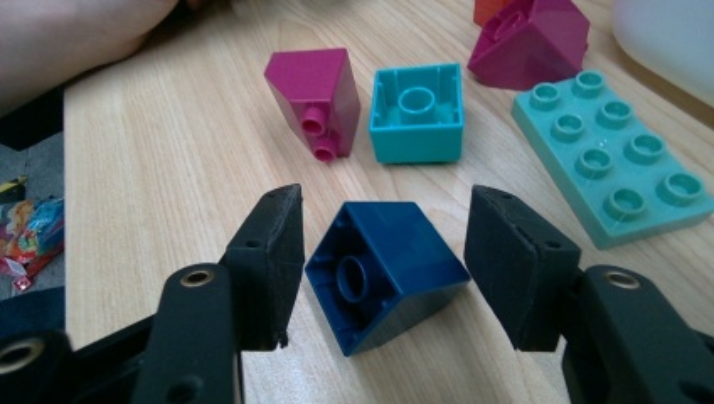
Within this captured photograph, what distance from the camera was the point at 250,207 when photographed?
0.148 metres

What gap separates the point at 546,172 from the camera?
5.11 inches

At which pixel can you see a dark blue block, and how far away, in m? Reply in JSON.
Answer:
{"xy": [383, 273], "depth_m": 0.096}

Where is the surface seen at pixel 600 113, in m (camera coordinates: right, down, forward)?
(0.082, -0.030, 0.122)

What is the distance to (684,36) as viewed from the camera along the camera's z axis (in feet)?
0.384

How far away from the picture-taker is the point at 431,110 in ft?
0.424

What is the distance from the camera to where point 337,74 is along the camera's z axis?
0.439 feet

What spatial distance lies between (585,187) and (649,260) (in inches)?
1.07

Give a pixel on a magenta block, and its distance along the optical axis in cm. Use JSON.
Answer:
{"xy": [317, 90], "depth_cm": 13.1}

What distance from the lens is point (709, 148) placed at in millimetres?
122

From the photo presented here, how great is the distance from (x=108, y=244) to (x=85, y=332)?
0.036 meters

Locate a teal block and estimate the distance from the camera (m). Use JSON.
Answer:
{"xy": [416, 113], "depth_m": 0.128}

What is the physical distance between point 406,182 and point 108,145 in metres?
0.158

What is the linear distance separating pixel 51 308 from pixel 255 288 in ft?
0.765

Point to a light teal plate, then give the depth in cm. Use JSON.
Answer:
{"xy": [615, 155], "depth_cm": 11.8}

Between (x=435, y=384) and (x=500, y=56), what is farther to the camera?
(x=500, y=56)

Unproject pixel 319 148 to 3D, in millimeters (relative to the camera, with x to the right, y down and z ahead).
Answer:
(-14, -20, 142)

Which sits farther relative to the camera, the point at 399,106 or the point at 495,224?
the point at 399,106

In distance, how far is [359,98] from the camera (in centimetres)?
17.0

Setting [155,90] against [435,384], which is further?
[155,90]

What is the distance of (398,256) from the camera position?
0.312 feet
